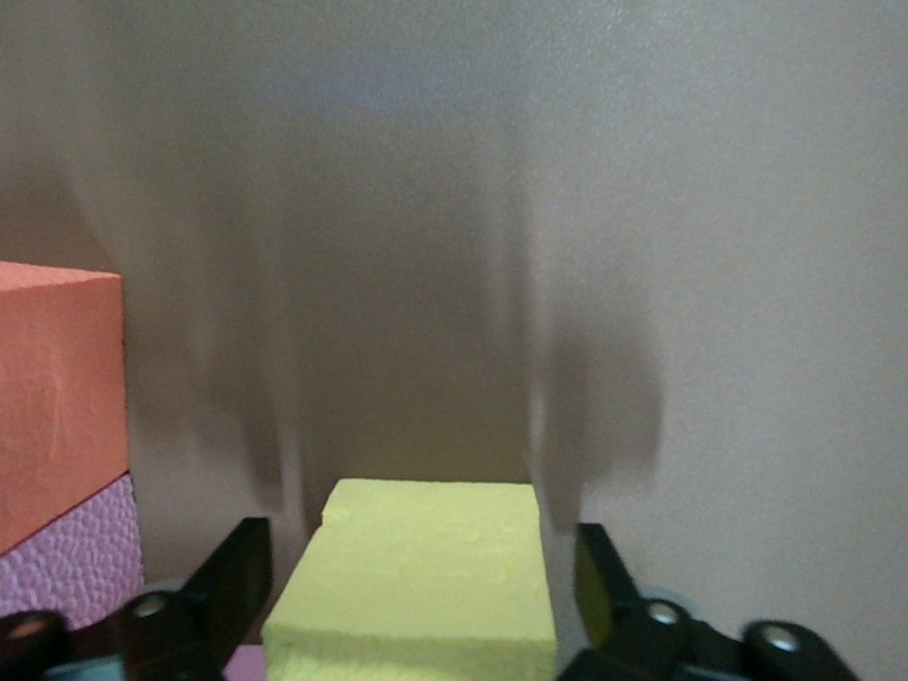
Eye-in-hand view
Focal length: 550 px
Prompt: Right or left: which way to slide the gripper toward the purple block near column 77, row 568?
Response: left

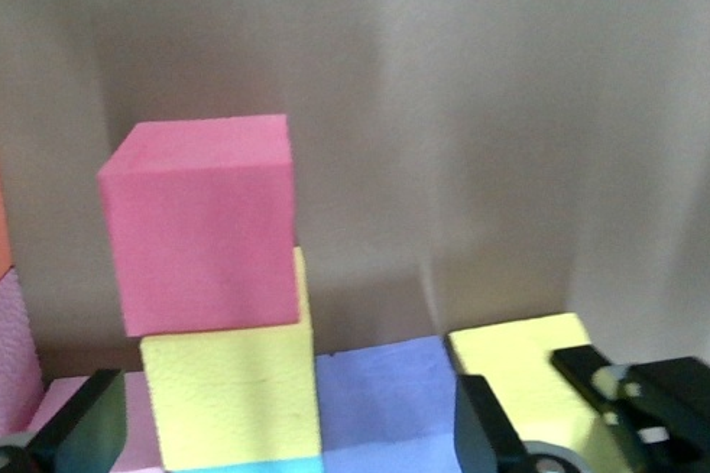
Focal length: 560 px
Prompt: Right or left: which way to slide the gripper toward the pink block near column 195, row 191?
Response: left

